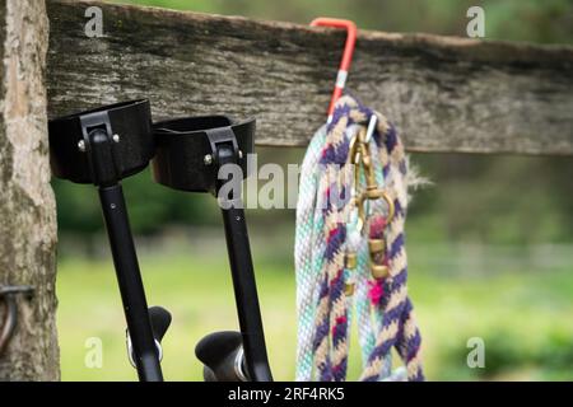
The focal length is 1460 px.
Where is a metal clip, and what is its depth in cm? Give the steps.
Position in the image: (368, 193)
Opposite edges: (360, 129), (378, 277)
Apparent span = √((378 − 360)² + (277 − 129)²) = 149 px
Real span ≈ 15.7 cm
Distance = focal length × real span / apparent span = 1460 × 15.7 / 149 = 153.8 cm
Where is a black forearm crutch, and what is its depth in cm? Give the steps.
Position in the image: (105, 167)
Opposite edges: (97, 108), (153, 380)
Apparent span = √((153 − 97)² + (380 − 108)²) = 278 px
Real span ≈ 24.4 cm
Distance = focal length × real span / apparent span = 1460 × 24.4 / 278 = 128.1 cm
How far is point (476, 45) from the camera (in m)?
1.765
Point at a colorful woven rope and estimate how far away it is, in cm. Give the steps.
Position in the image: (331, 248)
Opposite edges: (346, 96), (362, 378)
Apparent span = √((362 − 346)² + (378 − 96)²) = 282 px
Real span ≈ 29.4 cm
Distance = focal length × real span / apparent span = 1460 × 29.4 / 282 = 152.2 cm
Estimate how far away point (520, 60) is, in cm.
181.7
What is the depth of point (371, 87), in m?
1.658
